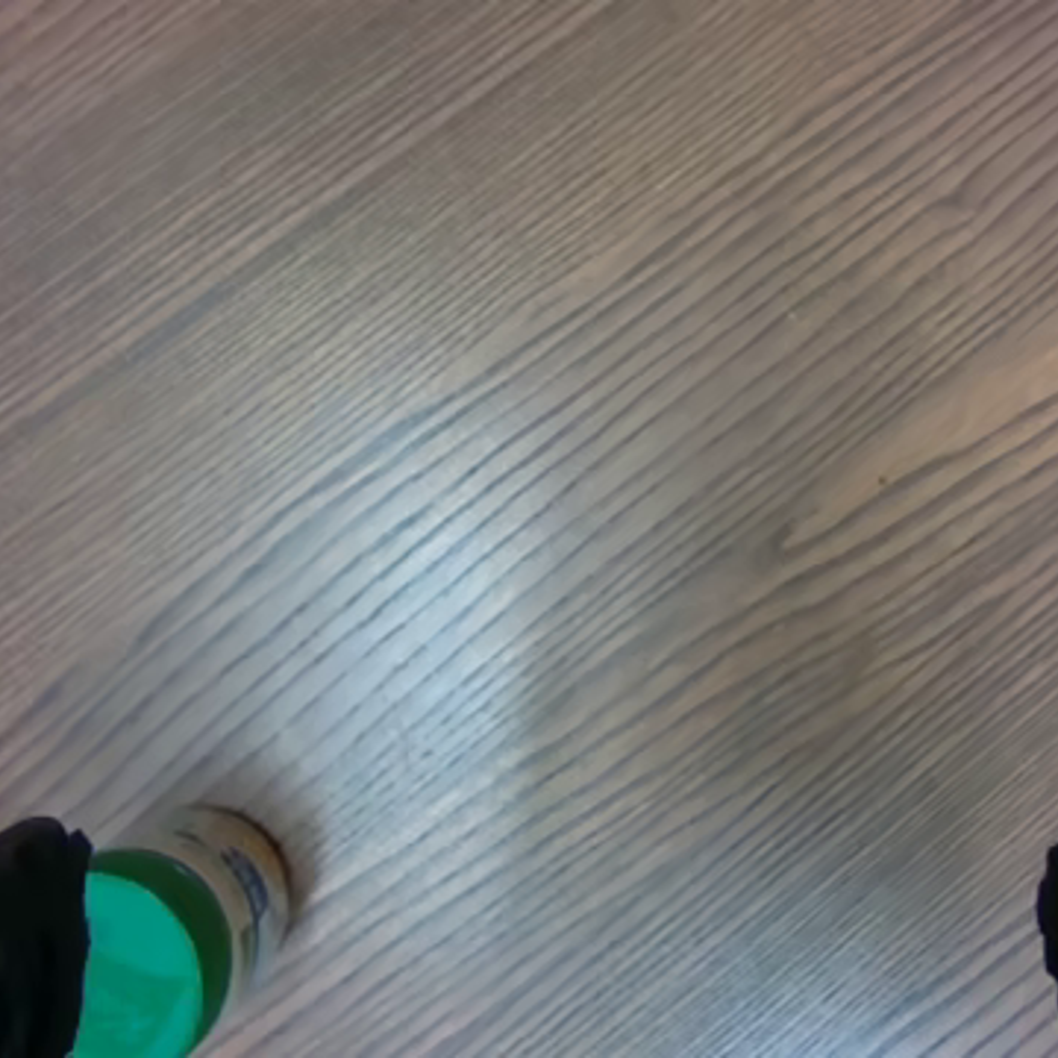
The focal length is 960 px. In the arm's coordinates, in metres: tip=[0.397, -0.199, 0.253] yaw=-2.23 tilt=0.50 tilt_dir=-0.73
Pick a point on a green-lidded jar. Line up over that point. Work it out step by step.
Green-lidded jar: pixel (189, 891)
Spot straight below the gripper: (564, 669)
Gap right in the picture ≈ -0.109 m
Gap up in the picture ≈ -0.058 m
Picture right, in the arm's axes = (cos(yaw), sin(yaw)) = (cos(-2.23), sin(-2.23)) = (-0.612, -0.790)
Picture up, in the arm's axes = (-sin(yaw), cos(yaw)) = (0.790, -0.612)
Move = gap right × picture right + gap up × picture up = -0.109 × (-0.612, -0.790) + (-0.058) × (0.790, -0.612) = (0.021, 0.122) m
Target = tip + move = (0.397, -0.199) + (0.021, 0.122) = (0.418, -0.077) m
Distance to move = √(0.021² + 0.122²) = 0.124 m
Lined up to begin with (within 0.02 m)? 0.124 ≥ 0.02, so no
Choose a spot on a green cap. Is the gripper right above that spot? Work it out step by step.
Green cap: pixel (142, 1003)
Spot straight below the gripper: (564, 669)
Gap right in the picture ≈ -0.118 m
Gap up in the picture ≈ -0.086 m
Picture right, in the arm's axes = (cos(yaw), sin(yaw)) = (cos(-2.23), sin(-2.23)) = (-0.612, -0.790)
Picture up, in the arm's axes = (-sin(yaw), cos(yaw)) = (0.790, -0.612)
Move = gap right × picture right + gap up × picture up = -0.118 × (-0.612, -0.790) + (-0.086) × (0.790, -0.612) = (0.004, 0.146) m
Target = tip + move = (0.397, -0.199) + (0.004, 0.146) = (0.401, -0.053) m
Distance to move = √(0.004² + 0.146²) = 0.146 m
Lined up (within 0.02 m)? 0.146 ≥ 0.02, so no
